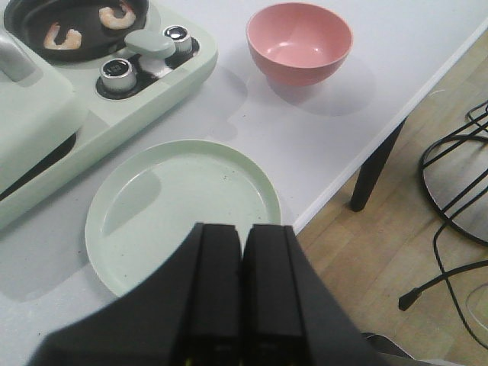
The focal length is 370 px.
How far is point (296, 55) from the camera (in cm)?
52.3
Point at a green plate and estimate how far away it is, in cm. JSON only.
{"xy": [177, 184], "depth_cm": 39.9}
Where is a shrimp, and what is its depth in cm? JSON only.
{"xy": [109, 20], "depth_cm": 46.1}
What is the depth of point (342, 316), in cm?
7.5
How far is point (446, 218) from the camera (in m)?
1.33
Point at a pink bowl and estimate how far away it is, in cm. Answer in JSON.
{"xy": [299, 41], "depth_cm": 53.4}
